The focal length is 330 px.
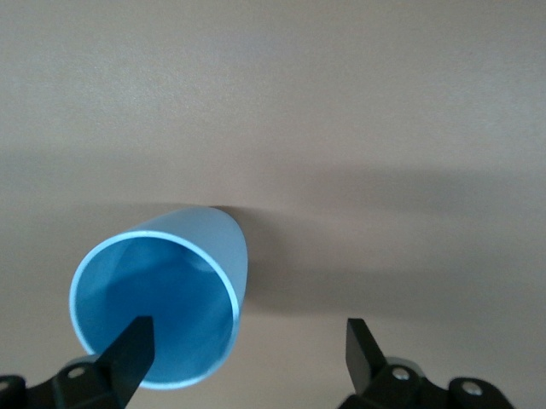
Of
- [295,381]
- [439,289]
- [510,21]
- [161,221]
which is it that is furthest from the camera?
[295,381]

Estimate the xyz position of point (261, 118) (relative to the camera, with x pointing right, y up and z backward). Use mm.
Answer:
(-10, 61, -230)

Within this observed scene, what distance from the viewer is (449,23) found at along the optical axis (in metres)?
0.212

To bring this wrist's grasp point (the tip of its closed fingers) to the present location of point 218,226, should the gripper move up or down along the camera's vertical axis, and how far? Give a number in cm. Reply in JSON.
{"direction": "up", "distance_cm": 4.7}

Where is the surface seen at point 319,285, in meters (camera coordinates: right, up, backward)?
(0.034, -0.062, -0.255)

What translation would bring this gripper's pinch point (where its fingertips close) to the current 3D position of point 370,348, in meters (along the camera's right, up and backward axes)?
(0.046, 0.007, 0.043)

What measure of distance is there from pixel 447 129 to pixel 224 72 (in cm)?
15.8

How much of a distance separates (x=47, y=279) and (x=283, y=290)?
191mm

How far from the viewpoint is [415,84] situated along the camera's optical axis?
221 millimetres

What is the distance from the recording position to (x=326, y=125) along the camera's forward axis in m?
0.229

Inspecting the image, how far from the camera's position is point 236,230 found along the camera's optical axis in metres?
0.232

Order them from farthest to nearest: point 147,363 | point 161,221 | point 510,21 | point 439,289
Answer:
point 439,289 > point 510,21 > point 161,221 > point 147,363

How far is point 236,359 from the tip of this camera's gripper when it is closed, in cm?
12.9

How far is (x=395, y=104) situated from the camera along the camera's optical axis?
0.735 ft

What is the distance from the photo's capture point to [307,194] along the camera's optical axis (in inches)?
9.45

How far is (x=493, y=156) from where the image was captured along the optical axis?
0.229 m

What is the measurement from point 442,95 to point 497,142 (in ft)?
0.170

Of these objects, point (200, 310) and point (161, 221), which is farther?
point (200, 310)

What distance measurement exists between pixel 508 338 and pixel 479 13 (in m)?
0.239

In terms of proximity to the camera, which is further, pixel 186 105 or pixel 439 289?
pixel 439 289

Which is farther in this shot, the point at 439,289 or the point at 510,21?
the point at 439,289

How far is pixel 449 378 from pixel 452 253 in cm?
10.9

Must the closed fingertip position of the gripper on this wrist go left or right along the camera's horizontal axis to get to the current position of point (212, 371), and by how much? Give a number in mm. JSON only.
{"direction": "left", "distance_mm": 18}

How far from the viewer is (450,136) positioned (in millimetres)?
227

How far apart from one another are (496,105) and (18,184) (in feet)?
1.147

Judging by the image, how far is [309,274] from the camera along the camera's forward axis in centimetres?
25.3

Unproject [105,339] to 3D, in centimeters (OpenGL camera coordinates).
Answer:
(-8.4, -6.7, -16.3)
